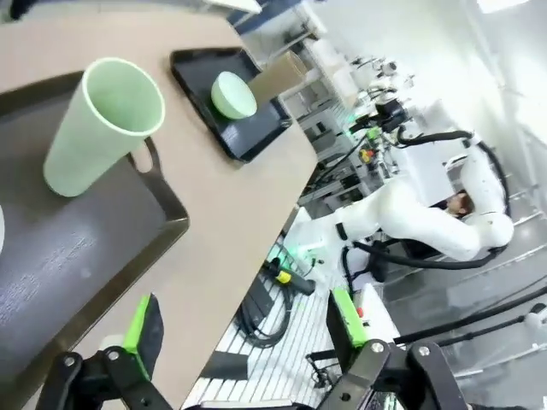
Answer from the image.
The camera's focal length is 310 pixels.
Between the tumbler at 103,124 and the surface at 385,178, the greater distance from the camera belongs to the surface at 385,178.
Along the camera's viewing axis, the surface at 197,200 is 51.2 centimeters out.
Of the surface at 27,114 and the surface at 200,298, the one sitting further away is the surface at 200,298.
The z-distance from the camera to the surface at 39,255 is 27.0 centimeters.
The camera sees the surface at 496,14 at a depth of 223.9 centimeters.
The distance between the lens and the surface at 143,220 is 40.2 centimeters.
